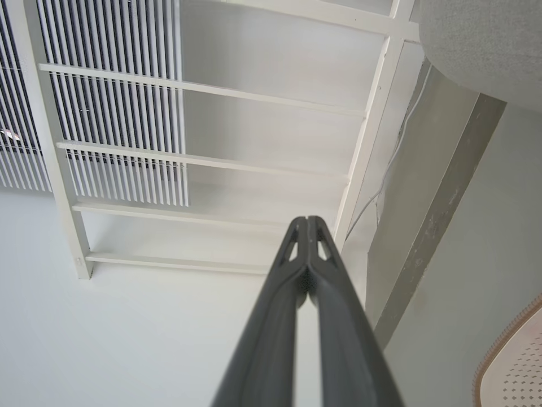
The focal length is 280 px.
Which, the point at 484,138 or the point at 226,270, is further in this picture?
the point at 226,270

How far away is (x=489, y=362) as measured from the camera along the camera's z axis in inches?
13.89

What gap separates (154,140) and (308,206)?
0.58 m

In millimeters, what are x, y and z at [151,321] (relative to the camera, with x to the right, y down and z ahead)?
(-389, 385, 933)

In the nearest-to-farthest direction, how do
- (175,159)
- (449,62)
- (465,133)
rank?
(449,62) < (465,133) < (175,159)

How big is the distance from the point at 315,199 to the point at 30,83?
88.3cm

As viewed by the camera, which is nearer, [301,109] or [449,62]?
[449,62]

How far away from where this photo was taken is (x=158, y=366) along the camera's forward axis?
0.90m

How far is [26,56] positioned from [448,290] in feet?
3.77

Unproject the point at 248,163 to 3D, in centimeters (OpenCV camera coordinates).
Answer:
(-6.2, -11.0, 77.4)

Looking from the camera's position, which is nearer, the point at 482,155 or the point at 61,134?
the point at 482,155

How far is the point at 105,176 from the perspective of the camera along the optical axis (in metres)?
0.85

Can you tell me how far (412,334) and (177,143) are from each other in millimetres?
881

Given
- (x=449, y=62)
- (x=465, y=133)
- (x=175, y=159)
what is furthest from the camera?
(x=175, y=159)

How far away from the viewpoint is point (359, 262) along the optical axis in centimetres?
103.3

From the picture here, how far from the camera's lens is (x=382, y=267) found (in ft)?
2.91

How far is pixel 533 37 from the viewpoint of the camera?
161mm

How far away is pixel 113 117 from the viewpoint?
0.77 meters

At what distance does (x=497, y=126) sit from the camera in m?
0.54

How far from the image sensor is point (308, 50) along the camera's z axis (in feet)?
2.75

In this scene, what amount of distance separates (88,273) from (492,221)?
1.17 m

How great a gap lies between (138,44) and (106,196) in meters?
0.47

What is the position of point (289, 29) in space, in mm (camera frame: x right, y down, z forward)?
(55, -520, 812)
